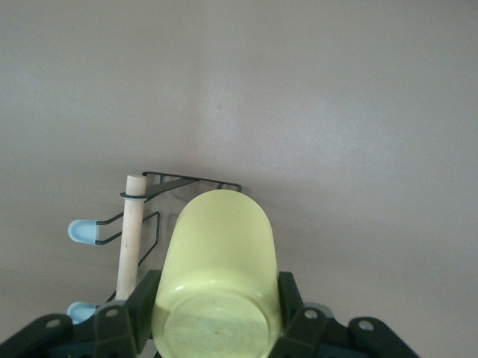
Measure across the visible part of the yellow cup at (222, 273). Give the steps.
Actual span ≈ 5.5 cm
Edge pixels: (163, 273), (276, 273)
Span in the image = 276 - 163 = 113 px
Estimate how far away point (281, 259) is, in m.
0.381
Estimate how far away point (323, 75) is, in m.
0.360
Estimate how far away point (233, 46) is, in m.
0.368
